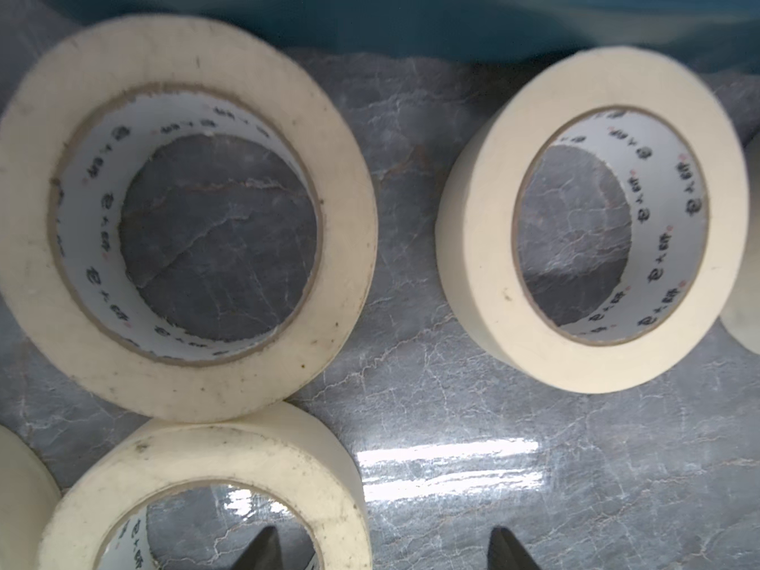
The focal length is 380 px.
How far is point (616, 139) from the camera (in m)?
0.153
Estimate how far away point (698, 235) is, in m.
0.147
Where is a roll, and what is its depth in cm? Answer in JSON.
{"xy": [616, 102], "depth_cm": 13.2}
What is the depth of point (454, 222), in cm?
13.8
